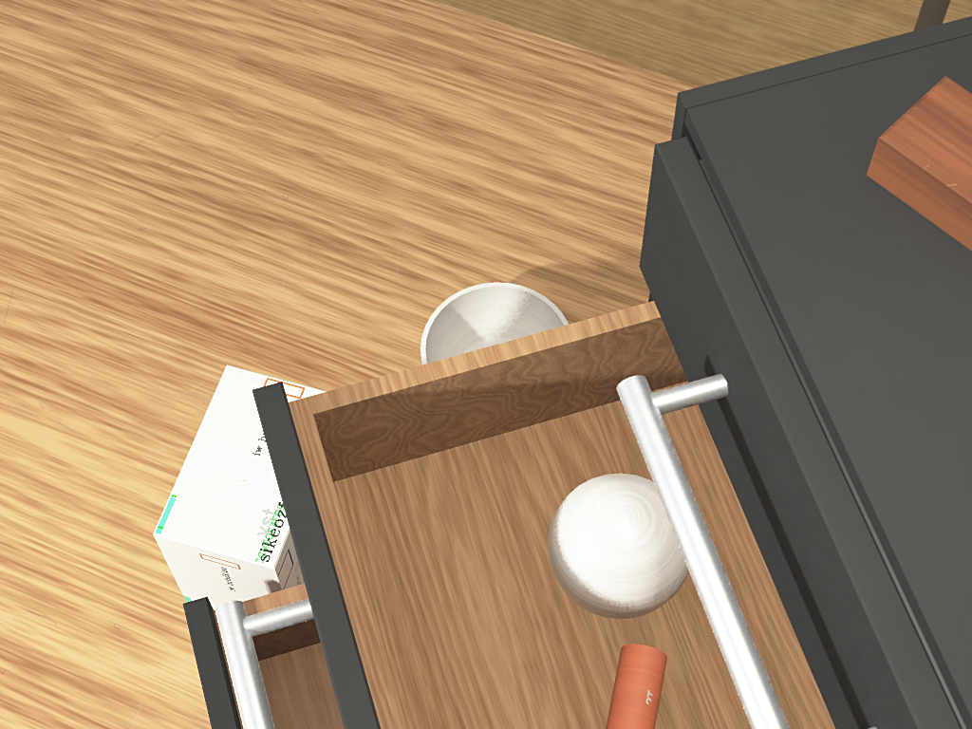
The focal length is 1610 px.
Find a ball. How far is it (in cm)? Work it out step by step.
Location: (615, 548)
Endpoints: (585, 482), (638, 616)
Size in pixels = sqrt((638 - 585)^2 + (616 - 482)^2) = 144 px
Actual size: about 5.5 cm
Depth = focal length * actual size / size in pixels = 1610 * 5.5 / 144 = 61.5 cm
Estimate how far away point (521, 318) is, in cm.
102.4
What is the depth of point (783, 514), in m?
0.524
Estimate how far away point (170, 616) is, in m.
0.946
